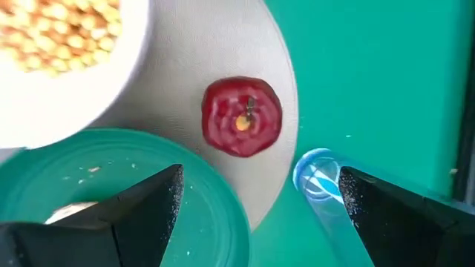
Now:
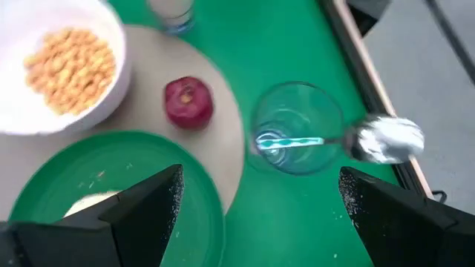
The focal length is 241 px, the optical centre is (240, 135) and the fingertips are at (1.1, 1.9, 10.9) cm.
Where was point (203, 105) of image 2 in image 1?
[267, 139]
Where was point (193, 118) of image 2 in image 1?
[246, 156]
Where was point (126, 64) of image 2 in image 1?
[149, 28]
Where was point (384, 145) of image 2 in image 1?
out of view
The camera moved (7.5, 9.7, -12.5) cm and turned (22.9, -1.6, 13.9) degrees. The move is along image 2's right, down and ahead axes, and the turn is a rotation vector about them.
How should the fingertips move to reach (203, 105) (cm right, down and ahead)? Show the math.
In image 1: (267, 139)
Lens distortion: small
Corrected for the turn = (267, 139) rotated by (-22.9, 1.6, -13.9) degrees = (289, 232)
Parallax in y = 232 − 105 = 127 px
Pixels from centre = 232 − 135 = 97 px
Depth = (focal length × move down − pixels from centre × move ahead) / parallax = (241 × 9.7 − 97 × (-12.5)) / 127 = (2337.7 − (-1212.5)) / 127 = 3550.2 / 127 = 28.0 cm
Right of the camera = (x − centre x) × depth / focal length = (203 − 240) × 28.0 / 241 = -4.3 cm
Down from the camera = (y − centre y) × depth / focal length = (105 − 135) × 28.0 / 241 = -3.5 cm
Offset = (right, down, depth) − fingertips = (-4.3, -3.5, 28.0) − (1.1, 1.9, 10.9) = (-5.4, -5.4, 17.1) cm
Between the fingers? no
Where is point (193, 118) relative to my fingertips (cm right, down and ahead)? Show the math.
In image 1: (246, 156)
Lens distortion: small
Corrected for the turn = (246, 156) rotated by (-22.9, 1.6, -13.9) degrees = (272, 258)
Parallax in y = 258 − 118 = 140 px
Pixels from centre = 258 − 135 = 123 px
Depth = (focal length × move down − pixels from centre × move ahead) / parallax = (241 × 9.7 − 123 × (-12.5)) / 140 = (2337.7 − (-1537.5)) / 140 = 3875.2 / 140 = 27.7 cm
Right of the camera = (x − centre x) × depth / focal length = (193 − 240) × 27.7 / 241 = -5.4 cm
Down from the camera = (y − centre y) × depth / focal length = (118 − 135) × 27.7 / 241 = -2.0 cm
Offset = (right, down, depth) − fingertips = (-5.4, -2.0, 27.7) − (1.1, 1.9, 10.9) = (-6.5, -3.9, 16.8) cm
Between the fingers? no
